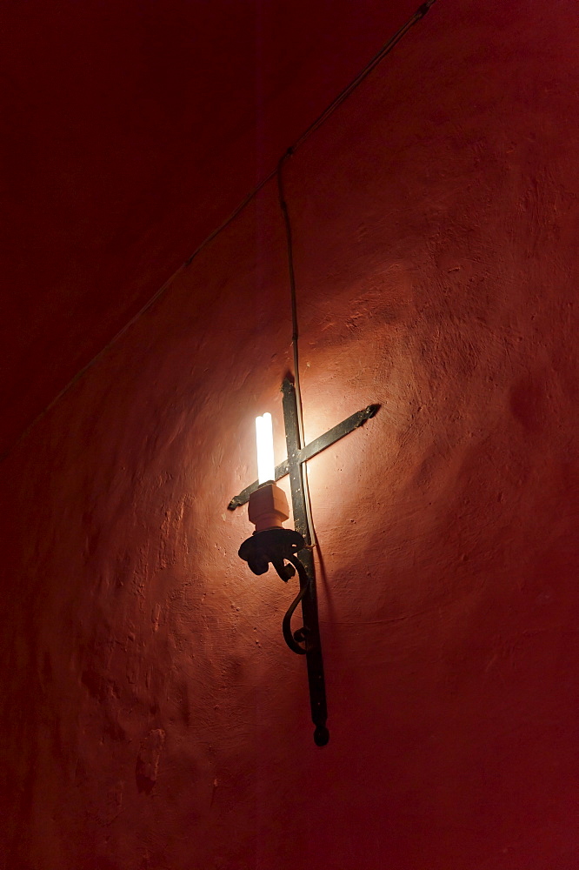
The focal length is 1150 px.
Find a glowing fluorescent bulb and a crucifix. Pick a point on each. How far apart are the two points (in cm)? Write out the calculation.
Glowing fluorescent bulb: at (264, 449), depth ≈ 181.2 cm
Crucifix: at (292, 542), depth ≈ 167.5 cm
Offset in the image plane ≈ 14.0 cm
Depth offset = 181.2 − 167.5 = 13.7 cm
Straight-line distance = √(offset in the image plane² + depth offset²) = √(14.0² + 13.7²) = 19.6 cm
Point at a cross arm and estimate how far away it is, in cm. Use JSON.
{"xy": [310, 450], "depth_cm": 184.9}
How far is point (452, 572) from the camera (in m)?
1.574
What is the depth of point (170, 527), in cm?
211.7
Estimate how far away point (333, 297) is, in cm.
199.8
